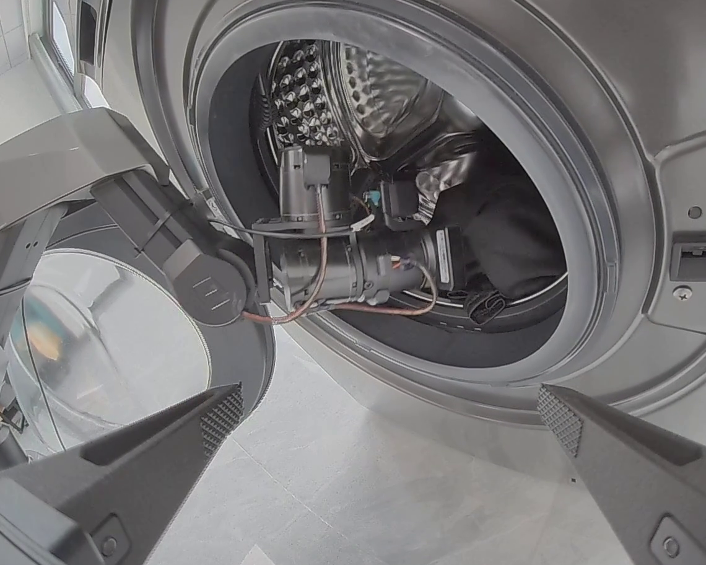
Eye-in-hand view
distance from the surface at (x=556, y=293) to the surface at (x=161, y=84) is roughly 14in
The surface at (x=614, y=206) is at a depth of 4in.
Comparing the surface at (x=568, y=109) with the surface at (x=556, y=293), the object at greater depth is the surface at (x=556, y=293).
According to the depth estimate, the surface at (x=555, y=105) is 3in from the camera.
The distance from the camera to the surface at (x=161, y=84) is 8in.
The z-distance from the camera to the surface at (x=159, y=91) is 9in.
